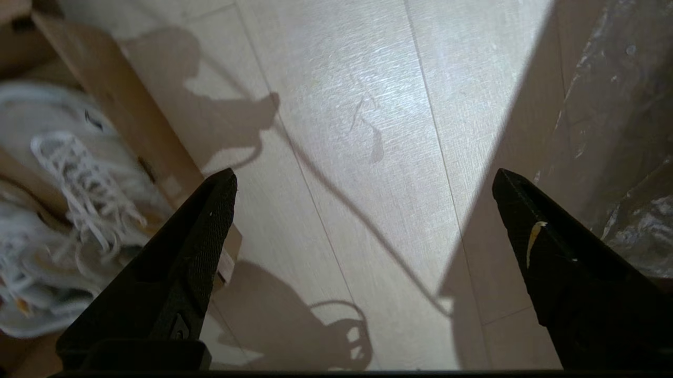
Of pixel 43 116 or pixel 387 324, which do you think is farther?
pixel 387 324

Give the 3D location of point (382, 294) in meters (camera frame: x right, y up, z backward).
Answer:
(0.074, -0.174, -0.560)

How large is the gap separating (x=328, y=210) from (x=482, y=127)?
0.26 meters

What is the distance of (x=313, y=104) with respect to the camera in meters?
0.45

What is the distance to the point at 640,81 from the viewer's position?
495mm

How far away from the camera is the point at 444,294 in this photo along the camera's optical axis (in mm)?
575

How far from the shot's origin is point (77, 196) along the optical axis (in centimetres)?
35.8

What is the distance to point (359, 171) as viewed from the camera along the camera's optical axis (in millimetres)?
490

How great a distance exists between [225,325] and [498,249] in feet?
1.53

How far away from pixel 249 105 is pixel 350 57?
0.477ft

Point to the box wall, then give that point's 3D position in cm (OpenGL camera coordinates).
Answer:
(131, 105), at (-22.6, 9.3, -37.0)

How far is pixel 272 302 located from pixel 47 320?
10.96 inches

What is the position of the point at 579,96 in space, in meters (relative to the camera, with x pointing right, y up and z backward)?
(0.356, 0.137, -0.493)

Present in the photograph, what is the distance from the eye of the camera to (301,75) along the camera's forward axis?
1.438 feet

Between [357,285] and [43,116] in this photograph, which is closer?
[43,116]

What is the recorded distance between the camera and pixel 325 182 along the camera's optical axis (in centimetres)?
48.8

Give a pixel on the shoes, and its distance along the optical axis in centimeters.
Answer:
(68,184), 36.5 centimeters

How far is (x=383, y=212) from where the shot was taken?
20.25 inches
